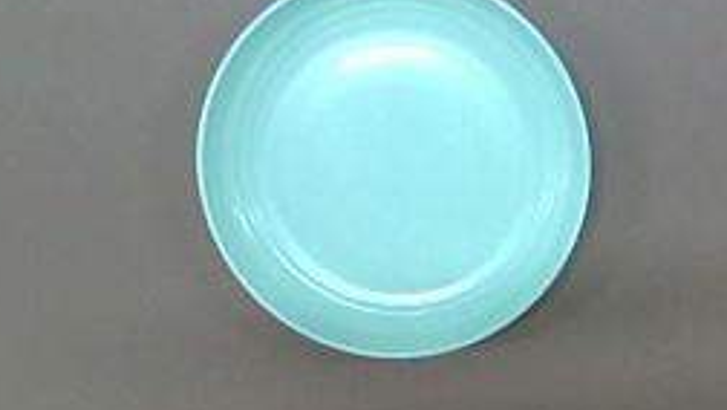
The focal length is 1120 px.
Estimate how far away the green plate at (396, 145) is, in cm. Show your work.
Actual span: about 19.7 cm
Edges: (197, 161), (589, 161)
Apparent span = 589 - 197 = 392 px
Depth = focal length * actual span / apparent span = 1120 * 19.7 / 392 = 56.3 cm
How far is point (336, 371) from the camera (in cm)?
60.3
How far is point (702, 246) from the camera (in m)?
0.591
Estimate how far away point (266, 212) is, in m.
0.581
